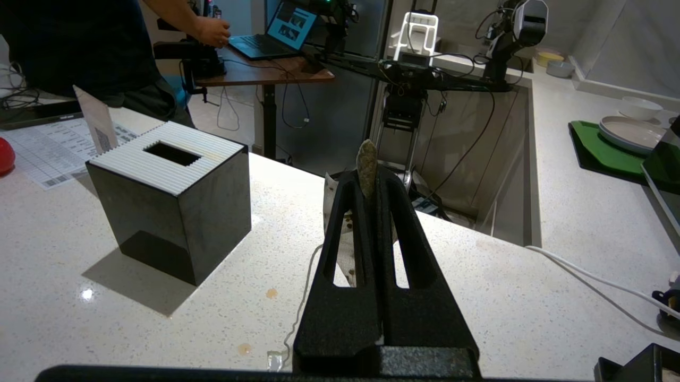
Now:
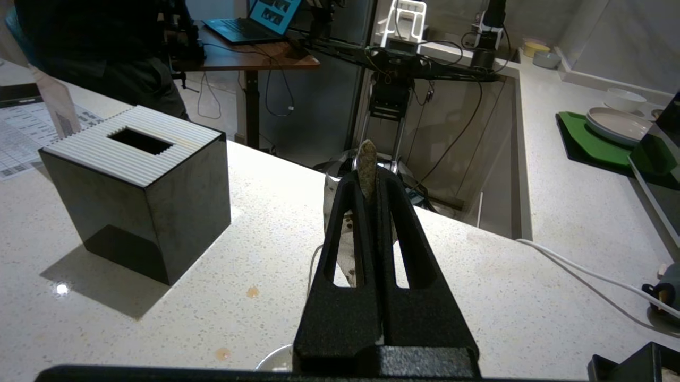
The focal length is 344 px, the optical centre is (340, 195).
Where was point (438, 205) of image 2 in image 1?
[452, 214]
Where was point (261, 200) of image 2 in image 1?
[279, 208]
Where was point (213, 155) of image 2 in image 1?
[237, 166]
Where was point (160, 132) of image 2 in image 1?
[190, 145]
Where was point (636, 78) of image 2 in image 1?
[652, 86]
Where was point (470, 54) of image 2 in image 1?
[483, 65]
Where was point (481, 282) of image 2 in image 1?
[490, 287]
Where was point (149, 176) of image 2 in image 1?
[180, 185]
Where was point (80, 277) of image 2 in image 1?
[116, 277]
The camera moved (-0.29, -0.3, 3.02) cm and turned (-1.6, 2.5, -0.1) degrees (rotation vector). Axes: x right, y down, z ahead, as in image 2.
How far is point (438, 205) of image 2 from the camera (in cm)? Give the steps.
Match in image 1: (452, 214)
Lens distortion: small
With the camera's turn undone = (452, 214) rotated by (1.6, -2.5, 0.1) degrees = (435, 204)
Disparity in x = 435 - 438 = -3 px, too small to triangulate
Depth by eye ≈ 174.8 cm
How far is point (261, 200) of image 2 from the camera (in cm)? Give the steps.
Match in image 1: (279, 208)
Lens distortion: small
With the camera's turn undone = (279, 208) rotated by (1.6, -2.5, 0.1) degrees = (263, 198)
Disparity in x = 263 - 261 = 2 px, too small to triangulate
Depth by eye ≈ 56.1 cm
